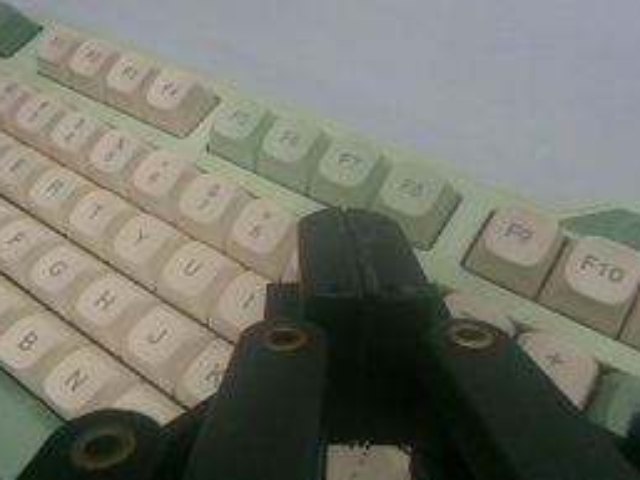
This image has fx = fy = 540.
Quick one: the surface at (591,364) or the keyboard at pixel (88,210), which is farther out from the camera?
keyboard at pixel (88,210)
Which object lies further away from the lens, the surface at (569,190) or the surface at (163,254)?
surface at (569,190)
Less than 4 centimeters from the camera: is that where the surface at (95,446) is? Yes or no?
No
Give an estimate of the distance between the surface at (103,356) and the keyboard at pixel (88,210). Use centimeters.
4.6
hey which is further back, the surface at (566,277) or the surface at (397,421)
surface at (566,277)
